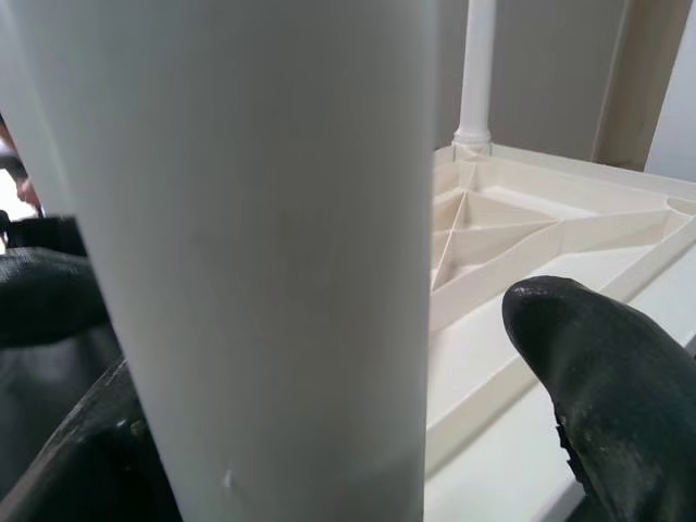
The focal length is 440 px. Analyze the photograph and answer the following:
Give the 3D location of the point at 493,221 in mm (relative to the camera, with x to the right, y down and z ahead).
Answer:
(153, -37, 466)

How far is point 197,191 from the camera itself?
0.049 meters

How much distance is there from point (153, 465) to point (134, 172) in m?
0.041

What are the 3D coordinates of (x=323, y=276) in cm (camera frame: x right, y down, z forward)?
(-0.3, 0.3, 5.8)

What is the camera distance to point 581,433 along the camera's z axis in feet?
0.226

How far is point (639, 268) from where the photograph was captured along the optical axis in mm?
317

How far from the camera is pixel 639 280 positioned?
0.304m

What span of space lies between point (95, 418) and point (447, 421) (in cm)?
16.0

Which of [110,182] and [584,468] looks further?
[584,468]

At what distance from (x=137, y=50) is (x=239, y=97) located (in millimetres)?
11

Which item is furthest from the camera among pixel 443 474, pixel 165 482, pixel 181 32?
pixel 443 474

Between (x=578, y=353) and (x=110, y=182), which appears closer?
(x=110, y=182)

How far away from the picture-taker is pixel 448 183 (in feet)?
1.686

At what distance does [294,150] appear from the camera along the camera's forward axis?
0.166ft

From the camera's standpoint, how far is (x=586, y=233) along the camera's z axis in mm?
380

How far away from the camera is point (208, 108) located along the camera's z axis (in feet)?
0.150

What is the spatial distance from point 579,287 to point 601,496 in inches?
1.36

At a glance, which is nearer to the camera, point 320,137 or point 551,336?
point 320,137

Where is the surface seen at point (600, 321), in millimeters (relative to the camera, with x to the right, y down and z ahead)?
(41, 11, 71)

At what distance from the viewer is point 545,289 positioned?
85mm

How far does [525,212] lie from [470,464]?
1.117 ft

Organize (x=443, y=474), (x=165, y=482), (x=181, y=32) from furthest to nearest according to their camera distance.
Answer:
(x=443, y=474)
(x=165, y=482)
(x=181, y=32)
